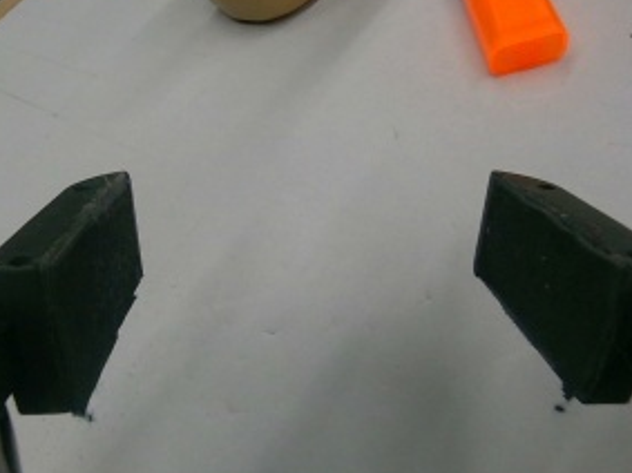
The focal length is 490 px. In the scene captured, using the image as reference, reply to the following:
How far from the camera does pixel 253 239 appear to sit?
0.161m

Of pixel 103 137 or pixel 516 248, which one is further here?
pixel 103 137

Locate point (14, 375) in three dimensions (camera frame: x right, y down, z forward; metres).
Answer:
(-0.047, 0.022, 0.072)

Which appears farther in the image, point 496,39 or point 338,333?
point 496,39

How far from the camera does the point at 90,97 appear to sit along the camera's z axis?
0.783ft

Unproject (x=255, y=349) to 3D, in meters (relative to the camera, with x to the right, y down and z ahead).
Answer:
(-0.018, 0.032, 0.139)

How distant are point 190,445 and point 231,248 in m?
0.062

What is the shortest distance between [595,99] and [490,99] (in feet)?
0.099

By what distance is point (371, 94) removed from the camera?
182 millimetres

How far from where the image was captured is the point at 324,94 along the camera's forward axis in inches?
7.46

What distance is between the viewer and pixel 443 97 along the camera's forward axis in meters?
0.172

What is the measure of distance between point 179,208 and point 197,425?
0.263ft

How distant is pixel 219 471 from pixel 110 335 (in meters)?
0.054

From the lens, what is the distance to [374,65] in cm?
19.0

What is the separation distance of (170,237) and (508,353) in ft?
0.375

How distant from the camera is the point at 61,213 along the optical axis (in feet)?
0.278

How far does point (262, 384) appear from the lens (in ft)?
0.434

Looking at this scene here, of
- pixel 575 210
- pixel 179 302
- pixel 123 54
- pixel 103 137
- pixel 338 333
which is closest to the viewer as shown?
pixel 575 210

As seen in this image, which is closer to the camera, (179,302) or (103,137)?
(179,302)

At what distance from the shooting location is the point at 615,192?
0.443 ft

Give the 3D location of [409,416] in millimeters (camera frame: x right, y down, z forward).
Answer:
(22, 43, 118)

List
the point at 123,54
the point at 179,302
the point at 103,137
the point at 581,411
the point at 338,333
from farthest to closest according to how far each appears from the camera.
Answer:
the point at 123,54
the point at 103,137
the point at 179,302
the point at 338,333
the point at 581,411

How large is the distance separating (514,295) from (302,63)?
0.143 metres
